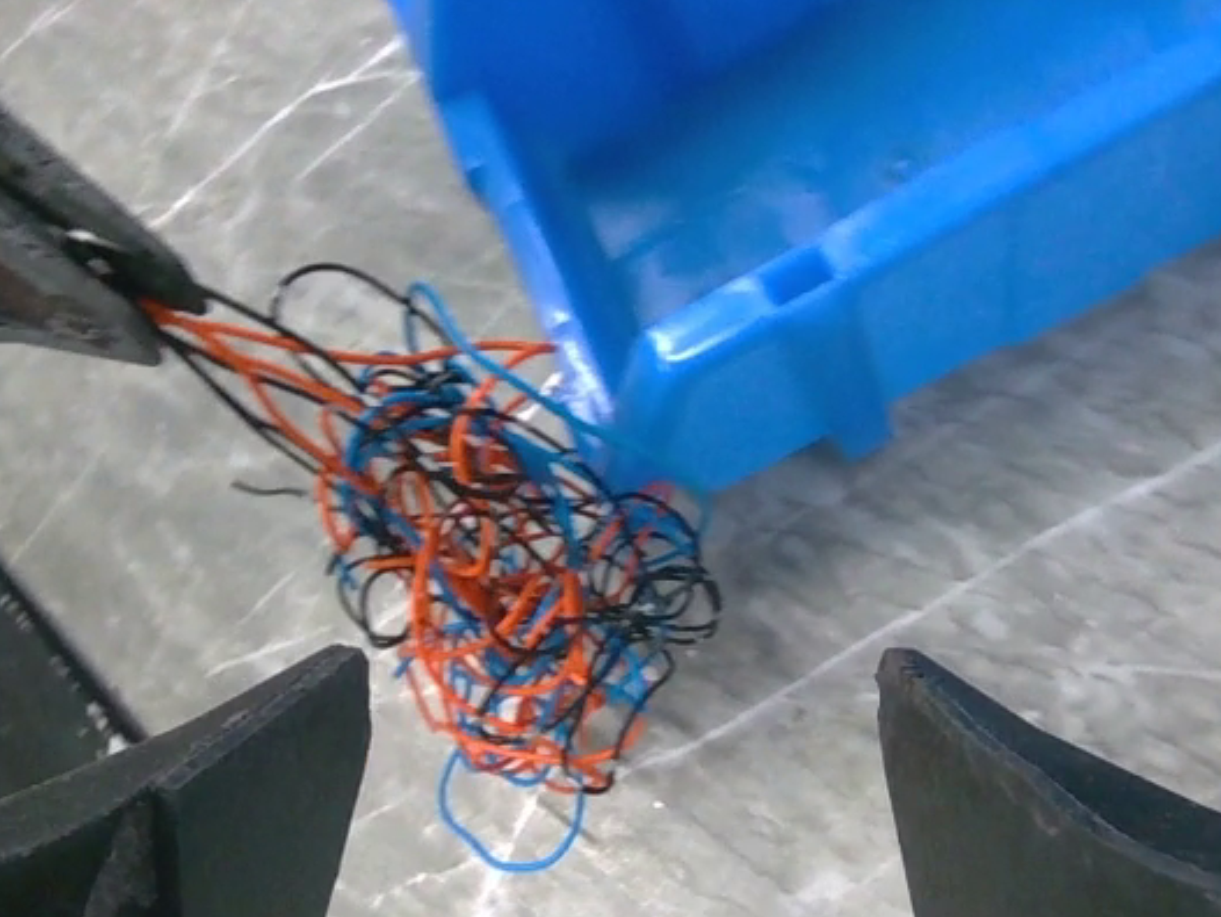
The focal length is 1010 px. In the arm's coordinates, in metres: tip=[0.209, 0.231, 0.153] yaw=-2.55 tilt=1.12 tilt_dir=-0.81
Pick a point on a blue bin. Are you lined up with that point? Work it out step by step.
Blue bin: pixel (820, 184)
Going straight down, the gripper lands at: (806, 715)
Error right in the picture ≈ 0.011 m
Error up in the picture ≈ 0.160 m
Picture right, in the arm's axes = (cos(yaw), sin(yaw)) = (cos(-2.55), sin(-2.55)) = (-0.830, -0.558)
Picture up, in the arm's axes = (-sin(yaw), cos(yaw)) = (0.558, -0.830)
Move = error right × picture right + error up × picture up = 0.011 × (-0.830, -0.558) + 0.160 × (0.558, -0.830) = (0.080, -0.139) m
New position = tip + move = (0.209, 0.231) + (0.080, -0.139) = (0.289, 0.092) m
Distance to move = √(0.080² + (-0.139)²) = 0.160 m
Lined up (within 0.02 m)? 0.160 ≥ 0.02, so no
